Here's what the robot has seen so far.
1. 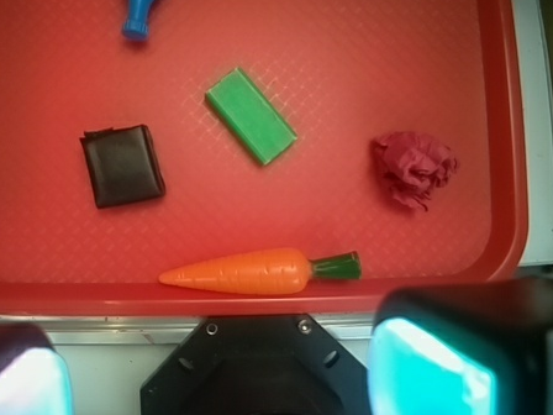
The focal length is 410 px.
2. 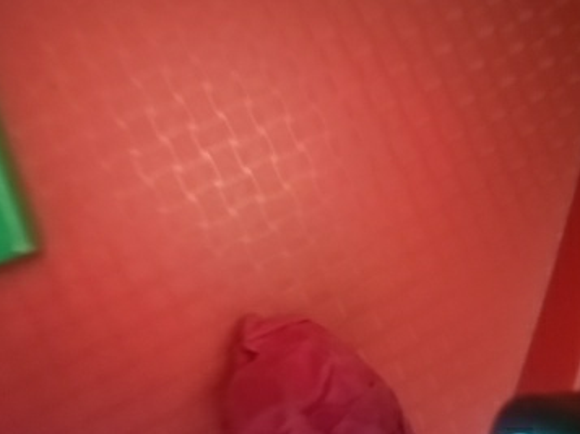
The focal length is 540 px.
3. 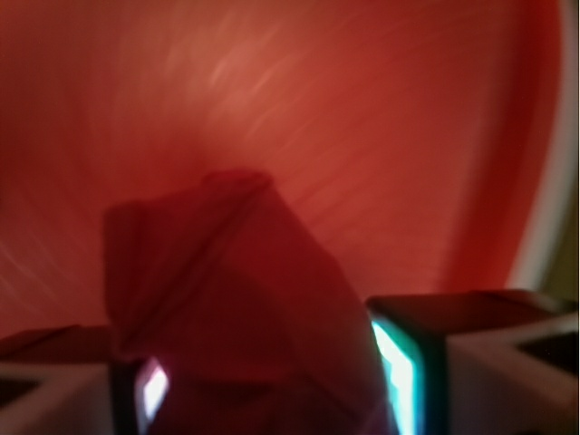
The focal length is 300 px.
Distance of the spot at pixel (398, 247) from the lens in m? ~0.101 m
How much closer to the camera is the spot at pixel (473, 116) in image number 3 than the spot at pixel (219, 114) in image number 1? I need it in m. 0.165 m
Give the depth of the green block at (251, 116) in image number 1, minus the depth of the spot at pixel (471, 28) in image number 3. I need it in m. 0.170 m
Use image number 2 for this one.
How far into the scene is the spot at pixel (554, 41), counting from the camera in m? ~0.174 m
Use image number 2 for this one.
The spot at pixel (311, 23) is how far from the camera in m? ~0.154 m
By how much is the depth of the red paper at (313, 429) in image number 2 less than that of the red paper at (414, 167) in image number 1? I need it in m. 0.141 m
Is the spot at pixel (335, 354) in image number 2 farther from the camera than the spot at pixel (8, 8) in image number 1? No
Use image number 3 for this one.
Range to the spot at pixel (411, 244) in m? ~0.102 m
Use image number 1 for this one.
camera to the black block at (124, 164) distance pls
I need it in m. ~0.246 m
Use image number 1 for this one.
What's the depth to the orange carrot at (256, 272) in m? ~0.258 m
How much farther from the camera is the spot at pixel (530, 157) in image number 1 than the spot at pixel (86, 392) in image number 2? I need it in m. 0.171 m
